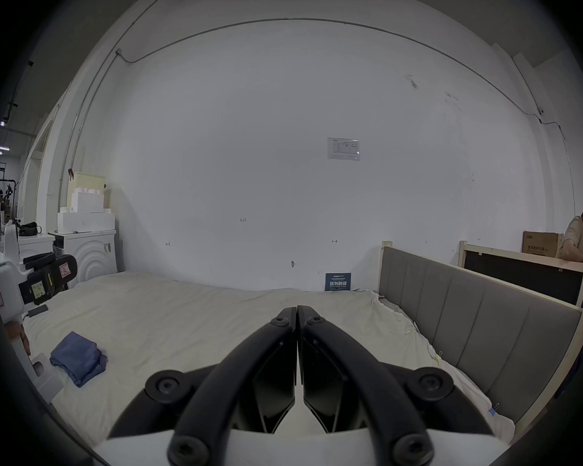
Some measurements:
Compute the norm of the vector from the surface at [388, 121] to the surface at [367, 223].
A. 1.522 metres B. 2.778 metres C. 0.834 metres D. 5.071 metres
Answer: C
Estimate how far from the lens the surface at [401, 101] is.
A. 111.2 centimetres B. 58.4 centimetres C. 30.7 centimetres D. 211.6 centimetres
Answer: A
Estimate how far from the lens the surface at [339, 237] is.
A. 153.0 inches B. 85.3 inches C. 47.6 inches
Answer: C
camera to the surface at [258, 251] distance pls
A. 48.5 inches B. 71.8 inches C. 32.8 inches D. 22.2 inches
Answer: A
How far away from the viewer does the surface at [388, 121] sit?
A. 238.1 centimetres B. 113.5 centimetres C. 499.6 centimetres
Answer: B
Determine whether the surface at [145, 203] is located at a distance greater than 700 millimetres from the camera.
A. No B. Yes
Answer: B
